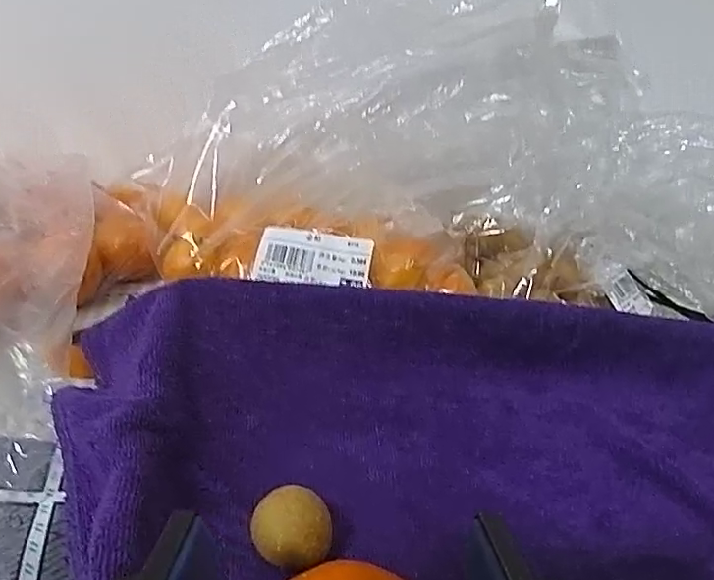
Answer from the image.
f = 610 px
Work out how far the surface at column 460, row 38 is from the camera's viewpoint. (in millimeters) 339
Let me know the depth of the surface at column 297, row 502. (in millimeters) 162
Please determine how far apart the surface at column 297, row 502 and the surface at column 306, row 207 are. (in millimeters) 194
